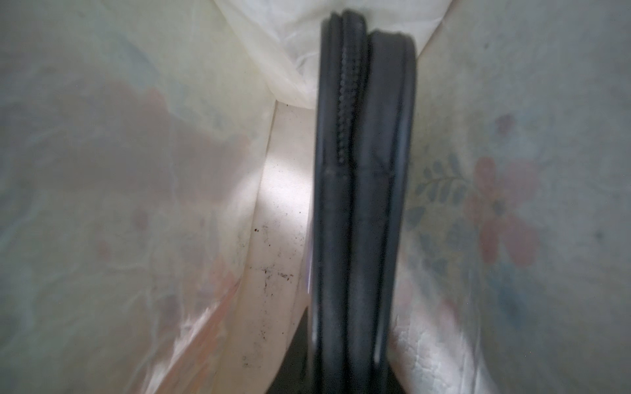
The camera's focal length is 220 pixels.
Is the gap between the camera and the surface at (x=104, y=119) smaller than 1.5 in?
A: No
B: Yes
A
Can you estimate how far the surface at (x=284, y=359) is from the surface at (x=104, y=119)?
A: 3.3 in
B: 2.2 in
A
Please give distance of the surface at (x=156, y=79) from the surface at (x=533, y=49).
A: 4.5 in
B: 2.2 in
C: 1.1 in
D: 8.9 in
A
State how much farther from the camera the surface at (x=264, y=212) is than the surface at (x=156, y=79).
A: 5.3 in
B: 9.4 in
A
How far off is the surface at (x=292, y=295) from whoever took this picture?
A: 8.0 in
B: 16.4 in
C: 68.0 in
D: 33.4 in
A
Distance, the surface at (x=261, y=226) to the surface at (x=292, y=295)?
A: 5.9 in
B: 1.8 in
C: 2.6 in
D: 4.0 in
C
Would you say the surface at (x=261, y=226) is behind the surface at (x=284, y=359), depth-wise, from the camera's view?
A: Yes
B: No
A
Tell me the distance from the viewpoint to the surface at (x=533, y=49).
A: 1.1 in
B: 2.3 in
B
